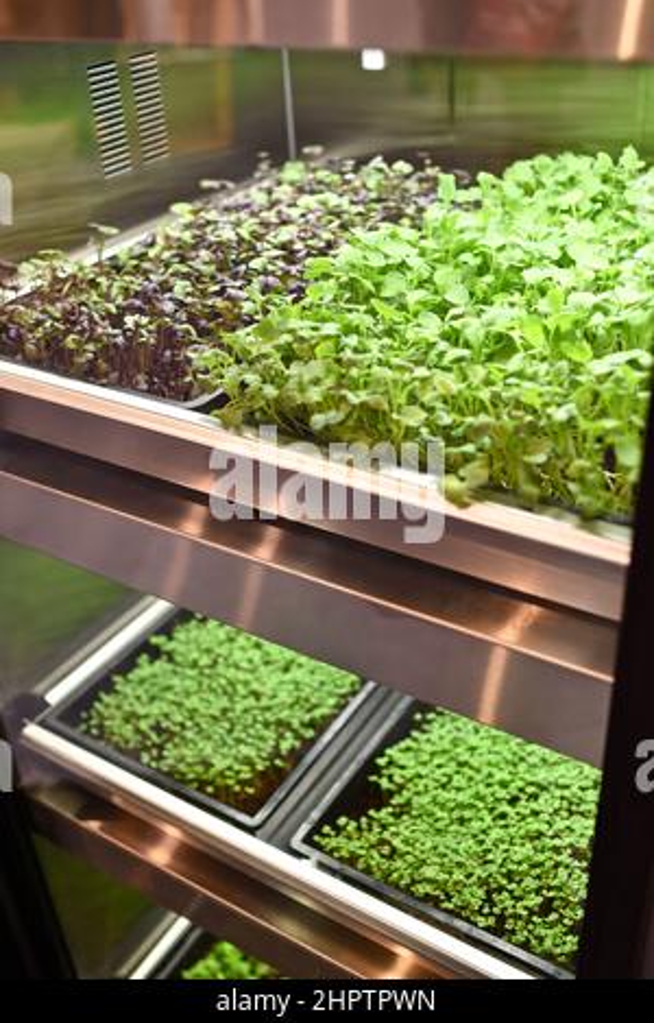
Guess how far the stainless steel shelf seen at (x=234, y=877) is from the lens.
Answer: It's about 154.3 cm away.
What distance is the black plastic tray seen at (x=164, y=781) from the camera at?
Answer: About 165.1 cm from the camera.
